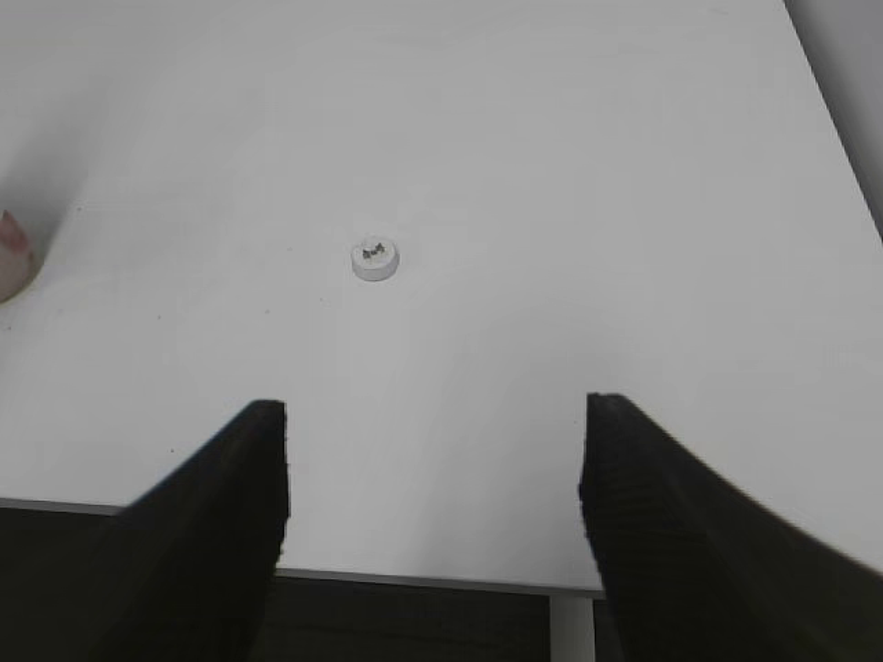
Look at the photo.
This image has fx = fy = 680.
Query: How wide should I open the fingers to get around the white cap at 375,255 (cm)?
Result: 2.9 centimeters
